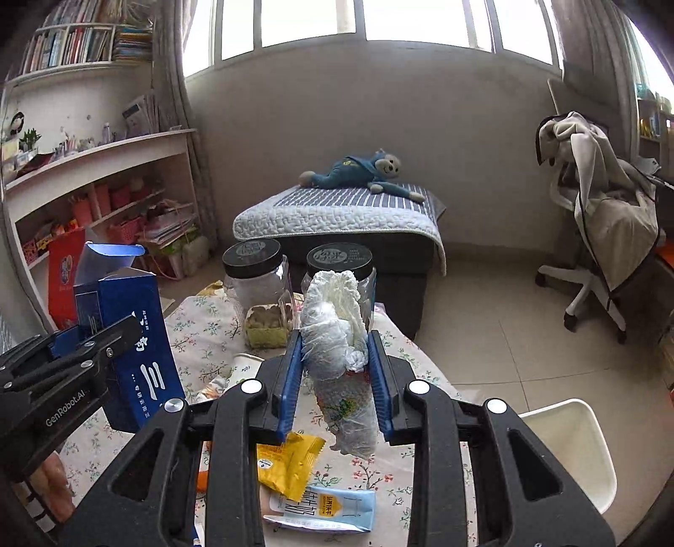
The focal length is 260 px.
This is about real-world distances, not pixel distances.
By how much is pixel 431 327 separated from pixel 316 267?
2.016 feet

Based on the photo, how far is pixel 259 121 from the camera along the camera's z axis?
1060mm

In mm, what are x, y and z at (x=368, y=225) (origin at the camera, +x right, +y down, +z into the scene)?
(73, -116, 599)

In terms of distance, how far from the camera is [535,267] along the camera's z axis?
108.1cm

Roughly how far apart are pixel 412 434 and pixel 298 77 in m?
1.298

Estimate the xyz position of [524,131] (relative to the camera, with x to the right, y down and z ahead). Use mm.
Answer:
(860, -662, 828)

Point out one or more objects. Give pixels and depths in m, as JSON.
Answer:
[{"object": "crumpled white tissue wad", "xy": [337, 349], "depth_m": 0.104}, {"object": "floral worktop", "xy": [202, 337], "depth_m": 0.438}]

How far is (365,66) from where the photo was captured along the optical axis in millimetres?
857

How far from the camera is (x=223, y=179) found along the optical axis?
4.076 ft

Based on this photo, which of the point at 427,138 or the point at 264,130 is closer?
the point at 427,138

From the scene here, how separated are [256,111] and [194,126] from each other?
1.127 feet

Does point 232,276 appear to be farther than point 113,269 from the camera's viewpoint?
Yes

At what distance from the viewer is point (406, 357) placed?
0.400 m

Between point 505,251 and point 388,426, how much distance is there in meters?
1.364

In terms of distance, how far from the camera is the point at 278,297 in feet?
1.240

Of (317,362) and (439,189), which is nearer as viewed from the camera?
(317,362)

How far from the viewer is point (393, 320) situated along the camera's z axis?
0.727m

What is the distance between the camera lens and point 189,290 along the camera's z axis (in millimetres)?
1083
